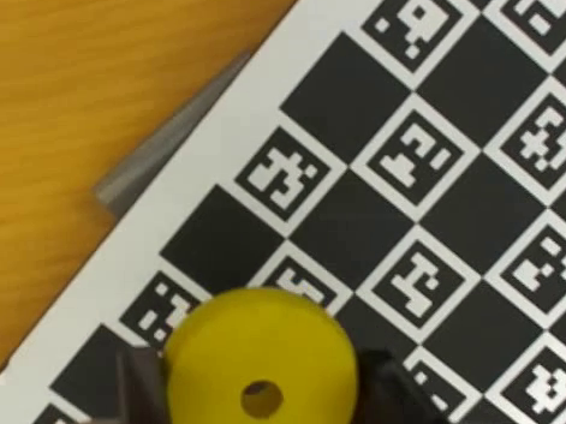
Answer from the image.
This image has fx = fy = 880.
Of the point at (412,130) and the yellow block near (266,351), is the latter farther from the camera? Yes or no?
No

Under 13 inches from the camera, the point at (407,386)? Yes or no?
Yes

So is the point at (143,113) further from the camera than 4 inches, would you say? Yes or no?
Yes

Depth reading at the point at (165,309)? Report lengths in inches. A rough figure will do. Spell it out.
Eight inches

